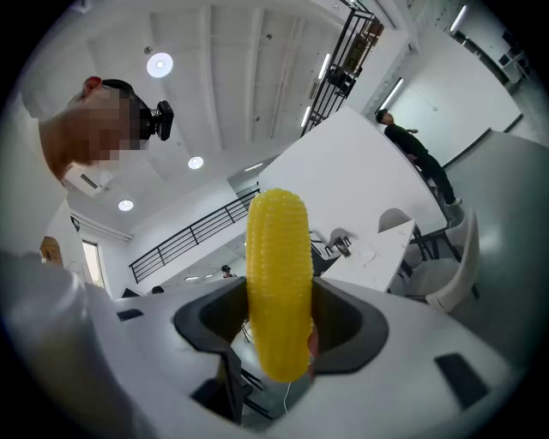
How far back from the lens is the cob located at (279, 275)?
It's 0.08 m away.
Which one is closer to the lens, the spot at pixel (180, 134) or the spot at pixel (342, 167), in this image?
The spot at pixel (342, 167).
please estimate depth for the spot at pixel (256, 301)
About 0.08 m from the camera.
